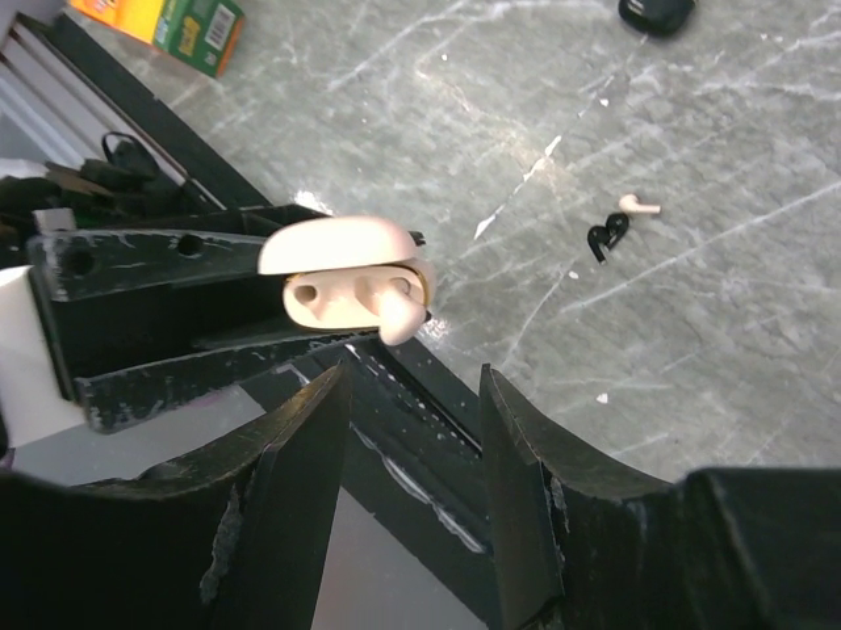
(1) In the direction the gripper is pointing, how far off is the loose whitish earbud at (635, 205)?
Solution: approx. 9.6 in
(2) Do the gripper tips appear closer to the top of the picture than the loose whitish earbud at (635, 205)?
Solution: no
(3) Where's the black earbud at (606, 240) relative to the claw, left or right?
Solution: right
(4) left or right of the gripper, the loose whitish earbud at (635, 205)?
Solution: right
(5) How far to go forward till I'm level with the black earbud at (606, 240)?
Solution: approx. 9.2 in
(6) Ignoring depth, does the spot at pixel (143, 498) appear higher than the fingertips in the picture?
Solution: no
